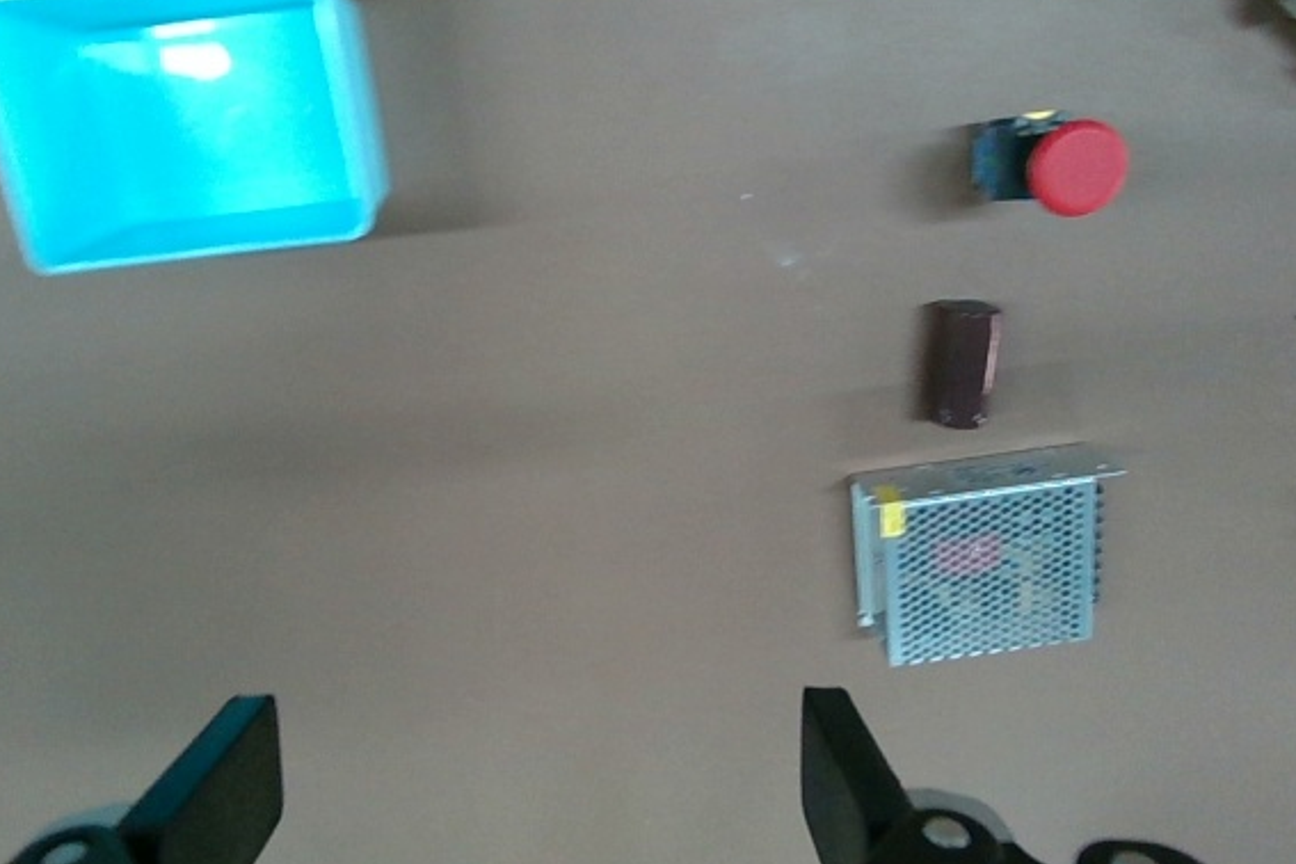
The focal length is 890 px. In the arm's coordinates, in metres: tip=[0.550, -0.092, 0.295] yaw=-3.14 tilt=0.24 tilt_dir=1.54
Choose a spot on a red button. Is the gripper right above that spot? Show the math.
Red button: at (1080, 161)
Spot straight below the gripper: (584, 306)
Gap right in the image: about 0.205 m
Gap up in the image: about 0.077 m
Image right, in the arm's axes = (cos(yaw), sin(yaw)) = (cos(-3.14), sin(-3.14)) = (-1.000, -0.002)
Image up, in the arm's axes = (-sin(yaw), cos(yaw)) = (0.002, -1.000)
Move = gap right * image right + gap up * image up = 0.205 * (-1.000, -0.002) + 0.077 * (0.002, -1.000) = (-0.205, -0.077) m
Target = tip + move = (0.550, -0.092) + (-0.205, -0.077) = (0.345, -0.169) m
Length of the move = sqrt((-0.205)^2 + (-0.077)^2) = 0.219 m
Lined up (within 0.02 m)? 0.219 >= 0.02, so no
